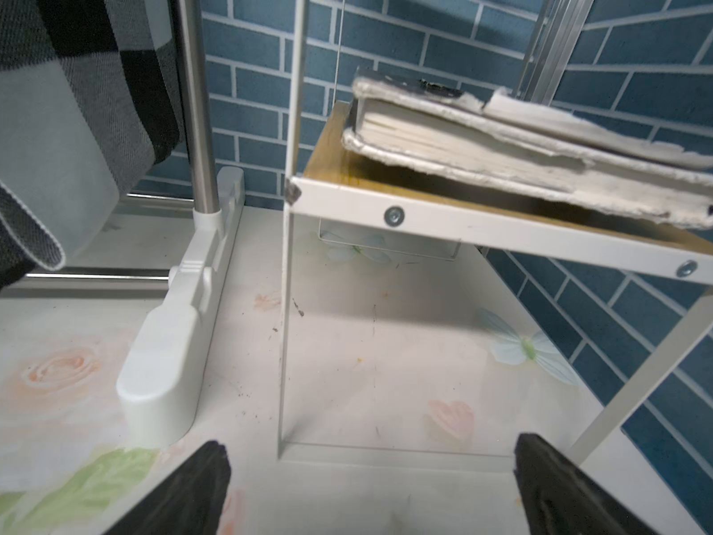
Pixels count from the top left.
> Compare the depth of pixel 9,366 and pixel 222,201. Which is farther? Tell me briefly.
Pixel 222,201.
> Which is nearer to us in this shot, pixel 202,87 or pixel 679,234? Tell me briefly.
Pixel 679,234, it seems.
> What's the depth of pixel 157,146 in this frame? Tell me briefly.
Somewhere near 253 mm.
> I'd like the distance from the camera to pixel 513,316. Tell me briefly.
Around 372 mm.
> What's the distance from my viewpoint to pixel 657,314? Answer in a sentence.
It's about 285 mm away.
